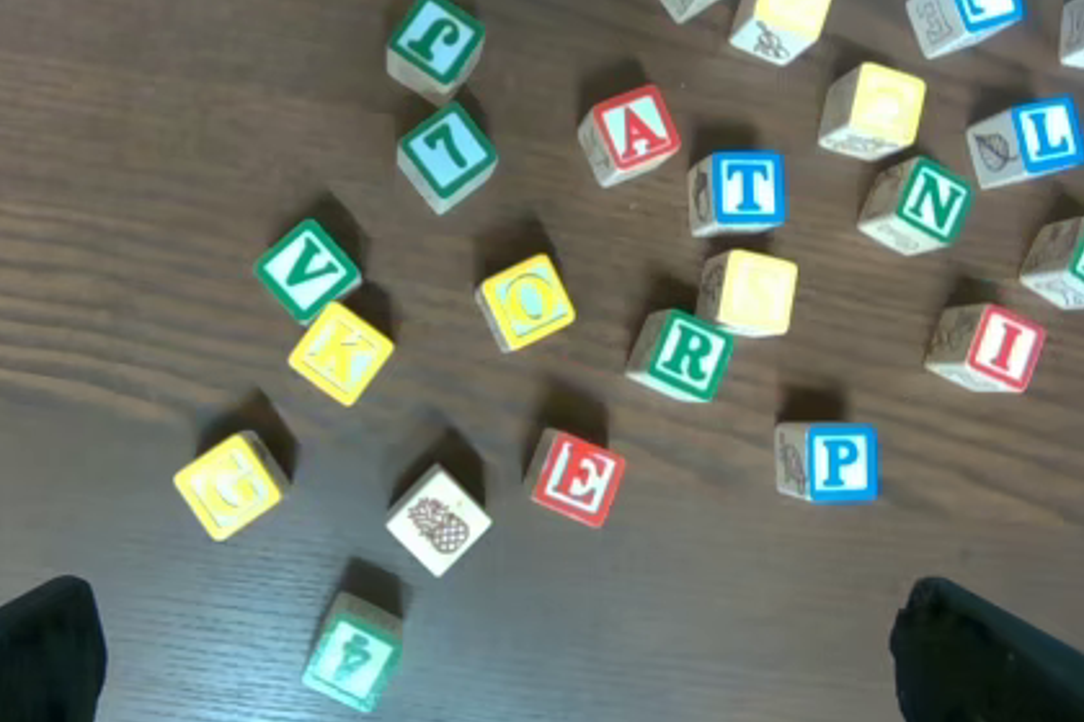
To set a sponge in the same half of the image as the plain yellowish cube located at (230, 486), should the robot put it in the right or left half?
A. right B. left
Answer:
B
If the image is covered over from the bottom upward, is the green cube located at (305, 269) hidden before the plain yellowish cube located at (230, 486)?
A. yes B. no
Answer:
B
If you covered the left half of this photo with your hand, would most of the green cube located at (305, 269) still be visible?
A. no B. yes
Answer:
A
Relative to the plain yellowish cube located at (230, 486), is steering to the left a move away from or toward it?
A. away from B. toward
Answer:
B
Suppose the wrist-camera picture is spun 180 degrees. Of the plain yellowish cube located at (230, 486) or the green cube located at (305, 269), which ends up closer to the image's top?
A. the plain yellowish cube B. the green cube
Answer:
A
